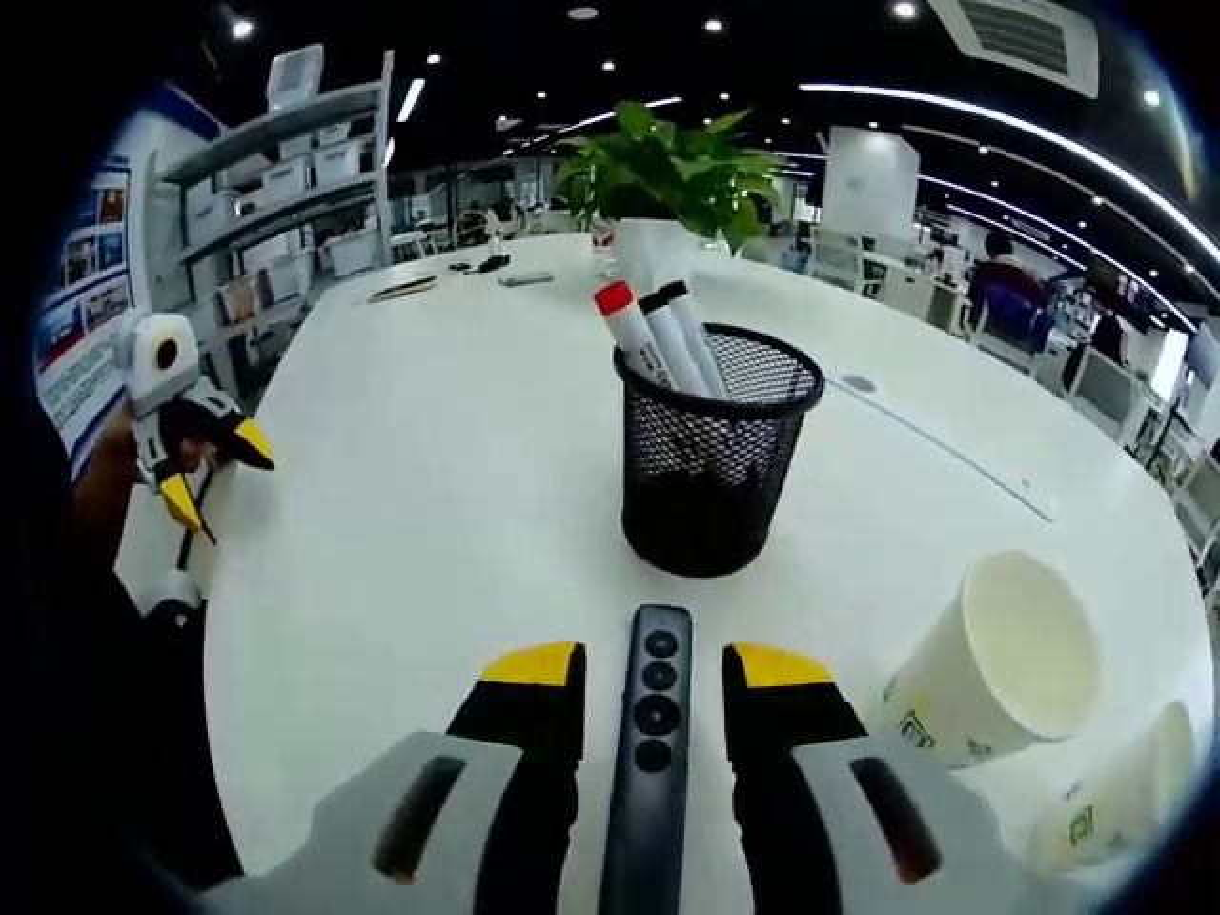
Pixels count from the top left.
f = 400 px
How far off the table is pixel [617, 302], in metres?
0.121 m
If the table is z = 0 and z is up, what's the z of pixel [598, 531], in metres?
0.000 m
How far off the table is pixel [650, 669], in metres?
0.016 m
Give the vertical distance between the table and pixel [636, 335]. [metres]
0.108 m
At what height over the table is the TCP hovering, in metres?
0.038 m
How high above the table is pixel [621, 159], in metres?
0.228 m
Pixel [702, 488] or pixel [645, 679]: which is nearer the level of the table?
Pixel [645, 679]
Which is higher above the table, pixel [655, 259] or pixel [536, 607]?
Pixel [655, 259]
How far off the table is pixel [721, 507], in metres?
0.048 m
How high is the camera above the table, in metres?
0.160 m
